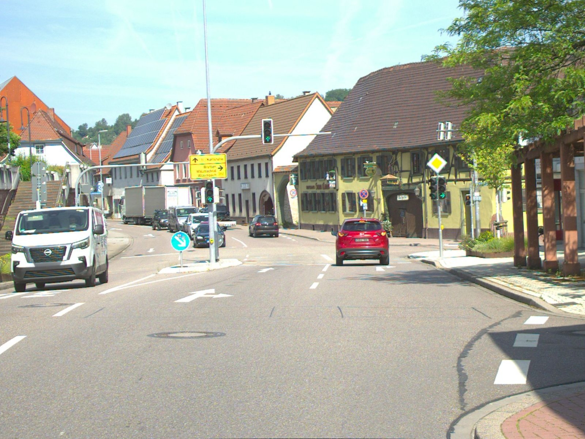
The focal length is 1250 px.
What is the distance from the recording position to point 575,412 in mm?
8441

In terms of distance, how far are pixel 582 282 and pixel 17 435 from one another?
15.8 meters

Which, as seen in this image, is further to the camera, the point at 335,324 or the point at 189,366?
the point at 335,324

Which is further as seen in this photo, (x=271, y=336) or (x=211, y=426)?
(x=271, y=336)

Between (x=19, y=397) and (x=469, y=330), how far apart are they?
6.35 meters

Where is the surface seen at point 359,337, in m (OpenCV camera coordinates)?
(0.73, 1.27, 13.47)

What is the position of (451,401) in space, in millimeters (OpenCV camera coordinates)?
(1167, 1326, 9178)

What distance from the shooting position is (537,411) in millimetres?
8640

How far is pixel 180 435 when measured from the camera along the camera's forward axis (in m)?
8.11

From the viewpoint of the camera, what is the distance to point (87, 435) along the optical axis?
8043 millimetres

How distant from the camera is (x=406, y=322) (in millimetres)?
15595

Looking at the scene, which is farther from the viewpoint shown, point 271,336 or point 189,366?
point 271,336

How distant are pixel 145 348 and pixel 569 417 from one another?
224 inches

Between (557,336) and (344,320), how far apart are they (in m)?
3.16

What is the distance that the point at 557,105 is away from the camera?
83.8 feet

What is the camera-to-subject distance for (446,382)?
10217mm

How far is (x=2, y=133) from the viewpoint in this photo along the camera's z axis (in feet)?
236

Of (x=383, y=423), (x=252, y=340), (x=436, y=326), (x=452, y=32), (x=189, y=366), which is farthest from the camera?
(x=452, y=32)

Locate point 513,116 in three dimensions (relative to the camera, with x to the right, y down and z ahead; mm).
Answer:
(4197, -1936, 23763)

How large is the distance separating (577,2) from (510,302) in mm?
9867

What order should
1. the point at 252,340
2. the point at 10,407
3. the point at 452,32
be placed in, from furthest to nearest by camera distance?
the point at 452,32, the point at 252,340, the point at 10,407

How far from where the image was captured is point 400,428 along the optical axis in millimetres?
8175

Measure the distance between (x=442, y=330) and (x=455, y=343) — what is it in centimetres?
167
